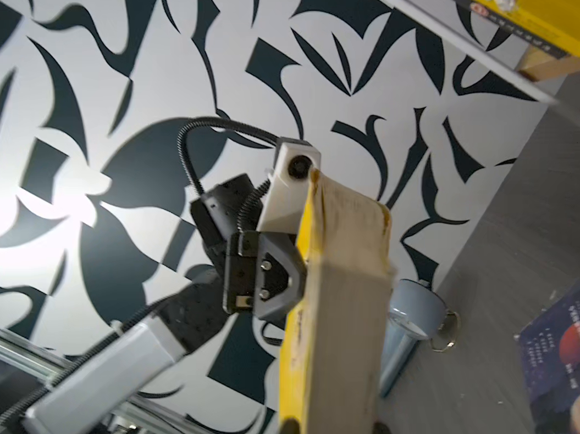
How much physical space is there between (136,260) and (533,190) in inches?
27.09

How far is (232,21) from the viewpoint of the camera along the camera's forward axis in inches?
25.15

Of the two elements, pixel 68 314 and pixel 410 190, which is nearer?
pixel 410 190

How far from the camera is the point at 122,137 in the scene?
0.703 meters

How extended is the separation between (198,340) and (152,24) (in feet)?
1.653

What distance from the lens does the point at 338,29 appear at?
2.030 feet

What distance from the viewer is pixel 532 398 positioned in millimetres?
301

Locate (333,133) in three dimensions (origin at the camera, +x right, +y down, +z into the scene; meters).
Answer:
(0.080, -0.137, 0.650)

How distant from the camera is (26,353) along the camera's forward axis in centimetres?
79.6

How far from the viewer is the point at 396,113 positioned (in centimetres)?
63.1

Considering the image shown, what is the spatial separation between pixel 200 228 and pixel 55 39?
50.0 cm

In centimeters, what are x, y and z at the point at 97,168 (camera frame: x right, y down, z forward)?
(-33.4, -7.9, 72.0)

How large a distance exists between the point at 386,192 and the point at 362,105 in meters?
0.149

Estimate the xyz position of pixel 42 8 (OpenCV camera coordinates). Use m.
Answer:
(-0.391, -0.313, 0.673)

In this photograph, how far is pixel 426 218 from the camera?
65.3 centimetres

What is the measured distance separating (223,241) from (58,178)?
492 millimetres

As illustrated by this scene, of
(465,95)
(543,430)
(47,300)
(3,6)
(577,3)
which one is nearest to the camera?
(577,3)

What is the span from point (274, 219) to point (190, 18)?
1.541 ft

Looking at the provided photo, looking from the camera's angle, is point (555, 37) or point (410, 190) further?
point (410, 190)

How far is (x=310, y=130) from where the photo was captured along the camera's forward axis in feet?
2.148

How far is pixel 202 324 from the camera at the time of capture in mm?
394

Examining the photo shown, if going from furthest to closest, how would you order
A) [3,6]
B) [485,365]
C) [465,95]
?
[3,6]
[465,95]
[485,365]
